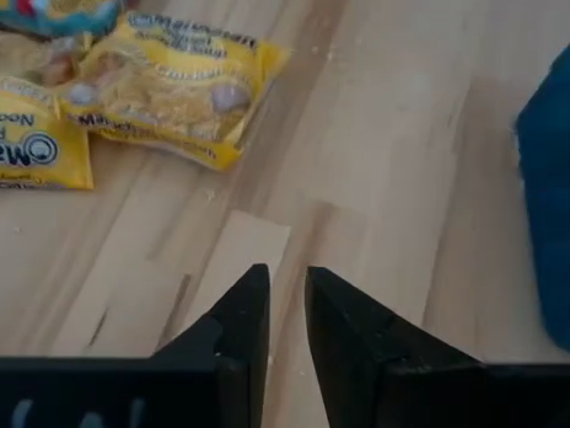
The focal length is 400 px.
At what distance from the camera does the spot at x=235, y=153 appear?
A. 21.5 inches B. 9.9 inches

B

Find the distance between the spot at x=16, y=75 and the camera.
A. 19.7 inches B. 14.0 inches C. 9.9 inches D. 27.7 inches

C

Estimate how far the spot at x=547, y=277 lies from the spot at x=429, y=229 in the physical scene.
A. 2.8 inches B. 1.4 inches C. 5.7 inches D. 11.3 inches

A

Give me the range from the camera to the spot at x=306, y=223.
A. 10.5 inches B. 24.3 inches C. 6.9 inches D. 16.0 inches

A

Can you tell how far the spot at x=208, y=74 is from the camera?
A. 5.4 inches B. 10.3 inches

B

Tell me the distance from the viewpoint to the spot at x=429, y=229.
A. 10.6 inches B. 23.6 inches C. 7.1 inches D. 15.9 inches

A

Distance from the spot at x=235, y=153 to the spot at x=16, y=75?
A. 20.1 inches B. 36.2 inches C. 6.2 inches D. 11.2 inches

C

The spot at x=306, y=223 is how far from the spot at x=208, y=74?
A. 4.6 inches B. 8.3 inches

A

